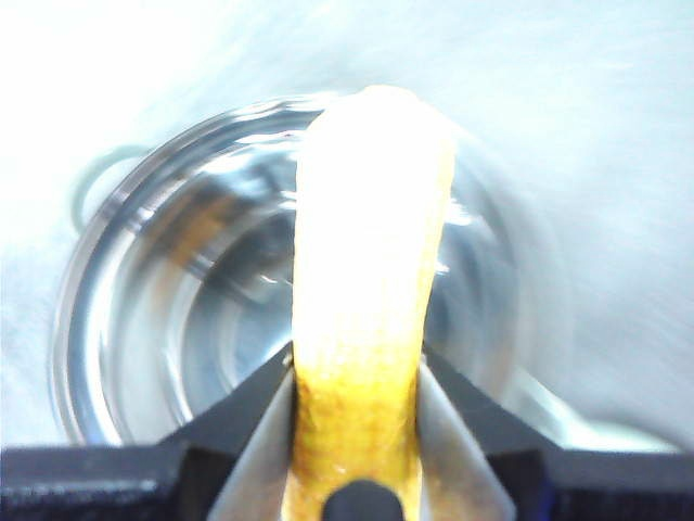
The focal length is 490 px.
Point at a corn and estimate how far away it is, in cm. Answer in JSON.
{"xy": [374, 173], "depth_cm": 9.9}
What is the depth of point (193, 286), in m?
0.323
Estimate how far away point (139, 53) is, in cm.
47.4
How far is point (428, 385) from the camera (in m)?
0.108
